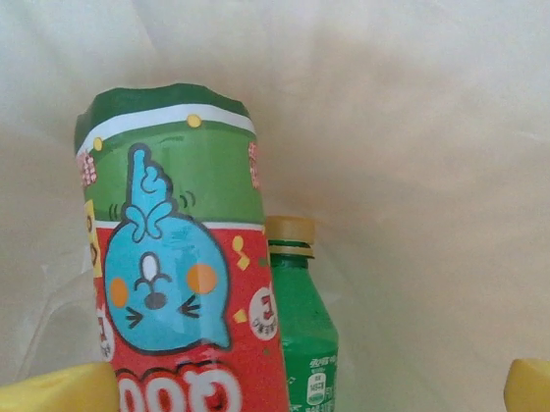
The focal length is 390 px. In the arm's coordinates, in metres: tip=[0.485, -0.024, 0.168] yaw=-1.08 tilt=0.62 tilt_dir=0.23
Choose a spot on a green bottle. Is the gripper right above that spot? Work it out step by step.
Green bottle: pixel (305, 363)
Going straight down, the gripper lands at: (278, 341)
Gap right in the image: about 0.014 m
Gap up in the image: about -0.011 m
Image right, in the arm's axes = (cos(yaw), sin(yaw)) = (cos(-1.08), sin(-1.08)) = (0.471, -0.882)
Image up, in the arm's axes = (-sin(yaw), cos(yaw)) = (0.882, 0.471)
Move = gap right * image right + gap up * image up = 0.014 * (0.471, -0.882) + (-0.011) * (0.882, 0.471) = (-0.003, -0.018) m
Target = tip + move = (0.485, -0.024) + (-0.003, -0.018) = (0.482, -0.042) m
Distance to move = sqrt((-0.003)^2 + (-0.018)^2) = 0.018 m
Lined up (within 0.02 m)? 0.018 < 0.02, so yes
